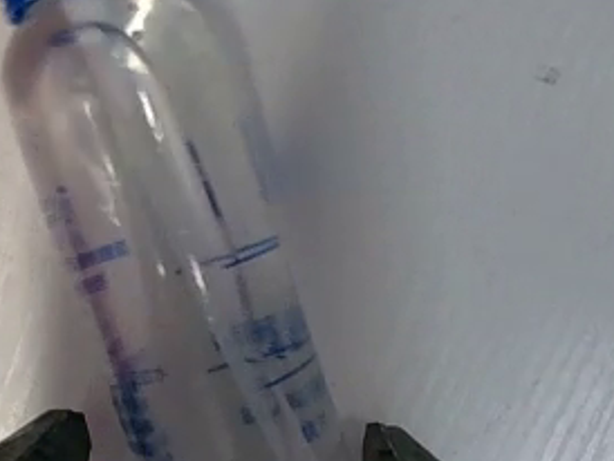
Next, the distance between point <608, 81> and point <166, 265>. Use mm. About 77 mm
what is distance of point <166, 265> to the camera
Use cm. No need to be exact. About 13 cm
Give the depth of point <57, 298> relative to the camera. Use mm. About 149 mm
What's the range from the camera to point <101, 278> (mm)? About 130 mm
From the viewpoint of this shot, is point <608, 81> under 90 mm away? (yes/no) No
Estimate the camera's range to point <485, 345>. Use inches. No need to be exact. About 6 in
